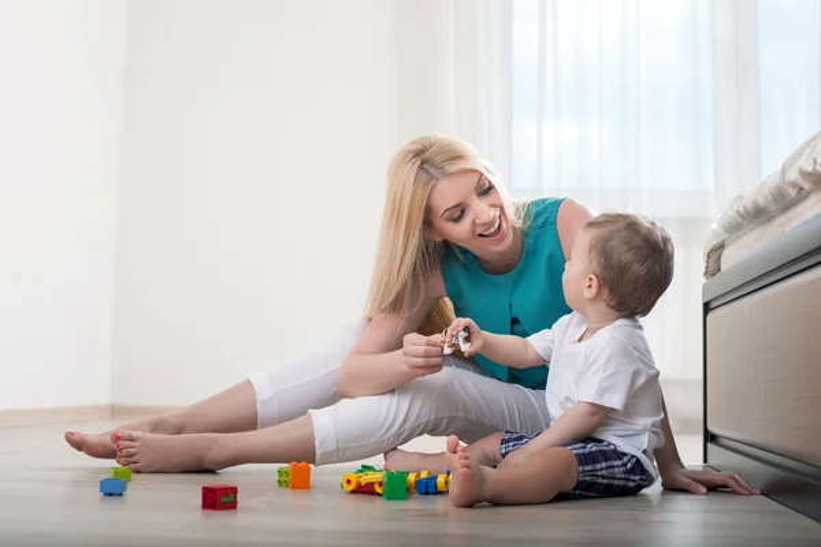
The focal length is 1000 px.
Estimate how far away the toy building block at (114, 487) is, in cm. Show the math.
Edge pixels: (98, 486), (126, 487)
Real size ≈ 3.8 cm
Size in pixels = √((126 - 98)² + (487 - 486)²) = 28 px
Depth = focal length · real size / size in pixels = 1000 · 3.8 / 28 = 135.7 cm
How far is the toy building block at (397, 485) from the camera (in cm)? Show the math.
Edge pixels: (395, 470), (395, 500)
Real size ≈ 4.1 cm
Size in pixels = 500 - 470 = 30 px
Depth = focal length · real size / size in pixels = 1000 · 4.1 / 30 = 136.7 cm
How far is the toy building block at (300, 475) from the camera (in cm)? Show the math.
Edge pixels: (299, 462), (299, 489)
Real size ≈ 4.2 cm
Size in pixels = 489 - 462 = 27 px
Depth = focal length · real size / size in pixels = 1000 · 4.2 / 27 = 155.6 cm
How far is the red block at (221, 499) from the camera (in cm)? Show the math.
Edge pixels: (201, 497), (237, 497)
Real size ≈ 4.5 cm
Size in pixels = 237 - 201 = 36 px
Depth = focal length · real size / size in pixels = 1000 · 4.5 / 36 = 125.0 cm
